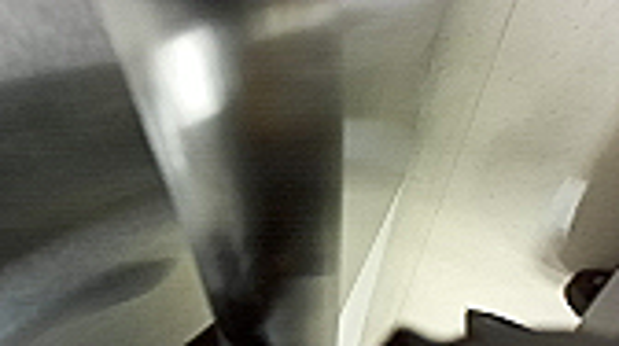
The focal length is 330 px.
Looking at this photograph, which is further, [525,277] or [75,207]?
[525,277]

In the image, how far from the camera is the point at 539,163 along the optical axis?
0.740 m

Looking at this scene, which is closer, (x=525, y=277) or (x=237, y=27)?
(x=237, y=27)

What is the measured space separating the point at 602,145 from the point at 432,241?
1.547 feet

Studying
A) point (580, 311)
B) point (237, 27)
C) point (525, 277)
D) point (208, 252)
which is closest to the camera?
point (237, 27)

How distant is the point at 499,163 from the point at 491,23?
0.314m

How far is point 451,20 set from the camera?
0.686 meters

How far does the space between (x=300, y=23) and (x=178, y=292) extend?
131 millimetres

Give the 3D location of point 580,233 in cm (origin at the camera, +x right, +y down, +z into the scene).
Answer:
(61.9, 13.9, 75.7)

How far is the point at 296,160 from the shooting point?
76 mm

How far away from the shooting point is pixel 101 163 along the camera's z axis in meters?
0.095

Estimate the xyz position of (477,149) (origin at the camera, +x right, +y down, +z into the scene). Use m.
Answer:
(0.400, -0.057, 0.791)

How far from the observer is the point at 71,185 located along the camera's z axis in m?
0.091

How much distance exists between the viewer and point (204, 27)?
0.051 metres

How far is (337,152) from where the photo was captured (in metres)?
0.096

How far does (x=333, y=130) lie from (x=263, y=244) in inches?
1.66

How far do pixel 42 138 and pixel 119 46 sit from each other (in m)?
0.029

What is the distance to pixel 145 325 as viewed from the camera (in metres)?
0.142

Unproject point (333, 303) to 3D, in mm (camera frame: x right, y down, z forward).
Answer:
(8, 43, 109)

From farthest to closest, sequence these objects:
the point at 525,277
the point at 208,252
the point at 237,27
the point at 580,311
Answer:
the point at 525,277 → the point at 580,311 → the point at 208,252 → the point at 237,27

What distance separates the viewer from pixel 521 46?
0.654 metres

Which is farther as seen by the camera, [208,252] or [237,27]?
[208,252]

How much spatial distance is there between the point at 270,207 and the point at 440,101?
31.17 inches
